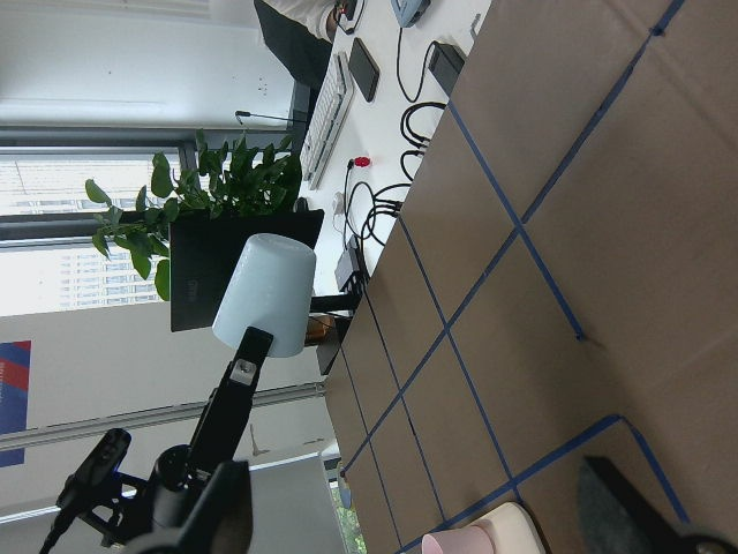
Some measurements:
How far is pixel (535, 454) from me, looking through this camera?
Close to 661 millimetres.
Depth of pixel (220, 486) from the viewer?
Maybe 129 millimetres.
Tell me the distance from the viewpoint to pixel (90, 379).
I'd estimate 2456 millimetres.
is pixel (654, 98) more distant from the lens than pixel (499, 465)
no
Can you tell if pixel (232, 435) is more than 260 millimetres away from the camera?
yes
What is the depth value of pixel (125, 343)?
2605 millimetres, roughly.
Estimate the real-world distance between pixel (499, 465) and pixel (535, 454).
I get 88 millimetres.
